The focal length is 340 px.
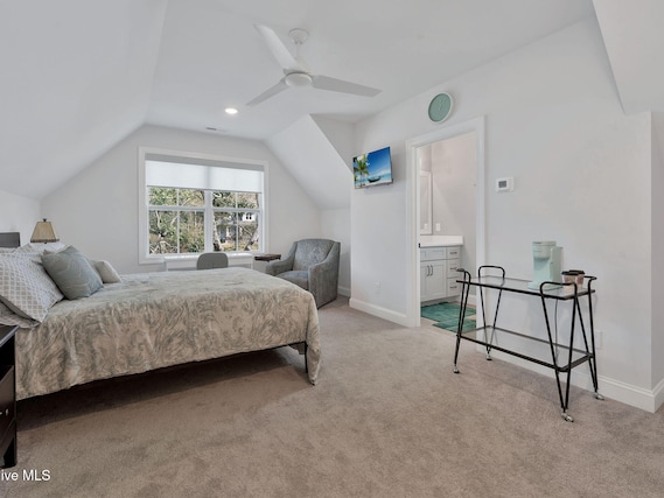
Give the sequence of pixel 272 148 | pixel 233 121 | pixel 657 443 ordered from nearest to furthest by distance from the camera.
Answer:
pixel 657 443
pixel 233 121
pixel 272 148

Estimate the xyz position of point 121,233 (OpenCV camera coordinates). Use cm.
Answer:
(-284, -21, 452)

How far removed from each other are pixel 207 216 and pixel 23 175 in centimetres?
255

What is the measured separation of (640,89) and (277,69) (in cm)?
259

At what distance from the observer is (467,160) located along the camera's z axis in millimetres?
5148

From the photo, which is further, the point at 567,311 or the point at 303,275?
the point at 303,275

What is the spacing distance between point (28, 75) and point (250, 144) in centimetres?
390

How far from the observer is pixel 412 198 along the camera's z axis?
3.86m

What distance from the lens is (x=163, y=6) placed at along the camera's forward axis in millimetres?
2125

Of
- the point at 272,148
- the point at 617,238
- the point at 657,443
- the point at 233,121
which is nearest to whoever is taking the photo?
the point at 657,443

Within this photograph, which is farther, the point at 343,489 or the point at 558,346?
the point at 558,346

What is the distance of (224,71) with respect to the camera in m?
3.07

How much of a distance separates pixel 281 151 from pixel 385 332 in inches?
128

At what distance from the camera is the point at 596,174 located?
2.44m

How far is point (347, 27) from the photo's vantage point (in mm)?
2429

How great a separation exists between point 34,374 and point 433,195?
5192 mm

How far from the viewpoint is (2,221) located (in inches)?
108

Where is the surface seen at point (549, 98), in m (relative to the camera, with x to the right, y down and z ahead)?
(1.62, -1.13, 2.65)

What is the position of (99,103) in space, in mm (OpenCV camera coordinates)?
(-1842, -1155, 2643)

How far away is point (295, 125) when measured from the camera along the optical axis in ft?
15.2

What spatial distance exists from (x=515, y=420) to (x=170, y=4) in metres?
3.31

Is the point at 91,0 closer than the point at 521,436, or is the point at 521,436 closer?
the point at 91,0

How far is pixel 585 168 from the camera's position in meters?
2.49
